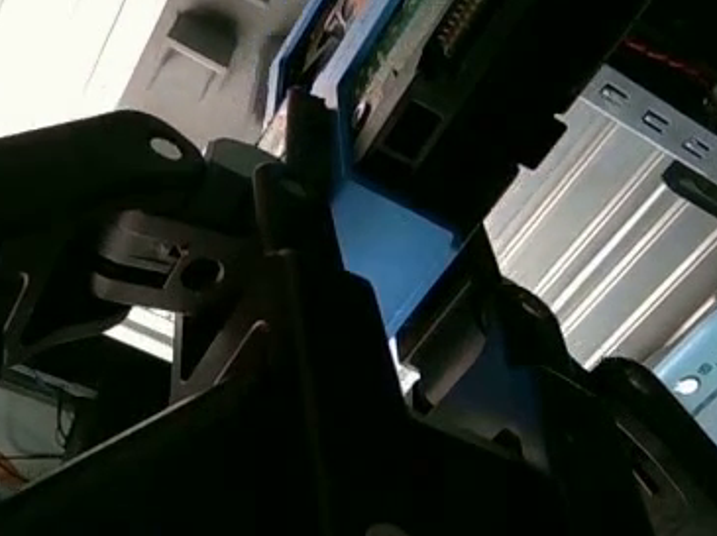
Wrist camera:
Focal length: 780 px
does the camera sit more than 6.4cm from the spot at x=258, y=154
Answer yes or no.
yes
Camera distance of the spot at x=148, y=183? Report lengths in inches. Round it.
4in
